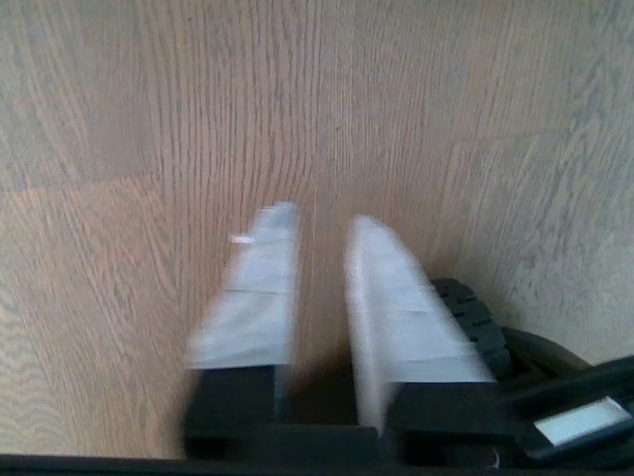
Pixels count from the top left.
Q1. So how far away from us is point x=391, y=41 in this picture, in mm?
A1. 341

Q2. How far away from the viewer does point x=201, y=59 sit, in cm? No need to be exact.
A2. 29

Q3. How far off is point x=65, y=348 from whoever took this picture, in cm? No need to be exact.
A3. 35

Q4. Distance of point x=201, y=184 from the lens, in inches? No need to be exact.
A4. 13

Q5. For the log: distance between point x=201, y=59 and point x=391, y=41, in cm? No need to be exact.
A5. 15

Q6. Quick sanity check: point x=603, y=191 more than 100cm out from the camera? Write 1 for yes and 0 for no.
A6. 0

